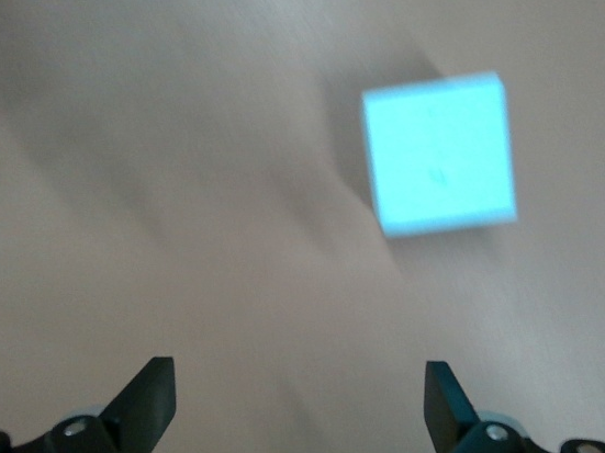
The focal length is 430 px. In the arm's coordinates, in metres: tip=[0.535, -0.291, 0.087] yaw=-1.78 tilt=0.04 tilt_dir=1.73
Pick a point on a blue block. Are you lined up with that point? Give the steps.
Blue block: pixel (437, 135)
Going straight down, the gripper lands at: (316, 308)
Error right in the image ≈ 0.058 m
Error up in the image ≈ 0.096 m
Image right, in the arm's axes = (cos(yaw), sin(yaw)) = (cos(-1.78), sin(-1.78)) = (-0.208, -0.978)
Image up, in the arm's axes = (-sin(yaw), cos(yaw)) = (0.978, -0.208)
Move = error right × image right + error up × image up = 0.058 × (-0.208, -0.978) + 0.096 × (0.978, -0.208) = (0.082, -0.077) m
Goal = tip + move = (0.535, -0.291) + (0.082, -0.077) = (0.617, -0.368) m
Distance to move = √(0.082² + (-0.077)²) = 0.112 m
Lined up (within 0.02 m)? 0.112 ≥ 0.02, so no
